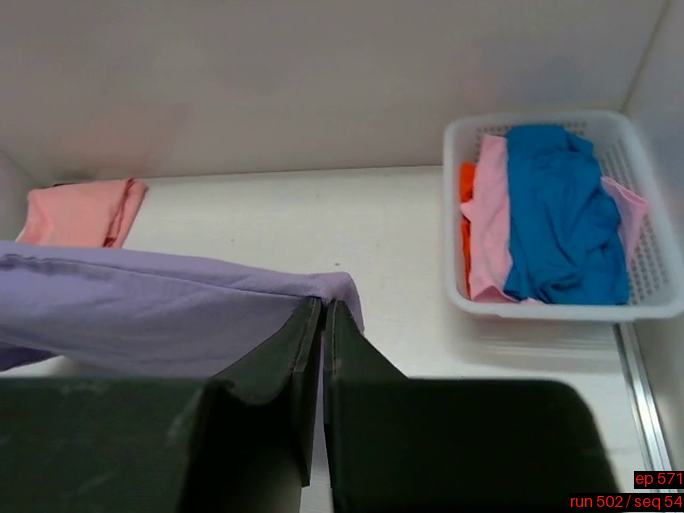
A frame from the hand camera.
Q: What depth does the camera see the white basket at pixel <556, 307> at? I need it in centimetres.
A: That's 47.0 cm.
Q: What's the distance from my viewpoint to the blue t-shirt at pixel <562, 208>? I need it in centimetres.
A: Estimated at 58.8 cm.
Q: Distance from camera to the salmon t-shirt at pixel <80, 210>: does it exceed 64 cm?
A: Yes
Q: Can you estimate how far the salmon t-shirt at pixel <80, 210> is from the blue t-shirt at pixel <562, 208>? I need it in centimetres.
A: I'd say 87.5 cm.
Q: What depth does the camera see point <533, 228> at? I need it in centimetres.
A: Around 57.4 cm.
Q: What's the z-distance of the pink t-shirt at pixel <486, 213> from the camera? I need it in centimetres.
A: I'd estimate 59.6 cm.
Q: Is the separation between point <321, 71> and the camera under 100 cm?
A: Yes
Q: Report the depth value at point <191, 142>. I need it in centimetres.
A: I'd estimate 78.1 cm.
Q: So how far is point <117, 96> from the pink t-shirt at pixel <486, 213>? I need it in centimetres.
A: About 63.7 cm apart.
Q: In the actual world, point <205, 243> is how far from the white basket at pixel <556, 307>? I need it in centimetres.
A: ~57.4 cm
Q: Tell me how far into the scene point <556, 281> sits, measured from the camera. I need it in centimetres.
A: 52.3 cm, roughly.
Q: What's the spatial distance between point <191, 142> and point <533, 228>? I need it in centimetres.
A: Around 61.0 cm, point to point.
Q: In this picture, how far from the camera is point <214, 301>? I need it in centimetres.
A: That's 16.6 cm.
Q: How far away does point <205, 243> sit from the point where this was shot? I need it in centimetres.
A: About 75.8 cm from the camera.
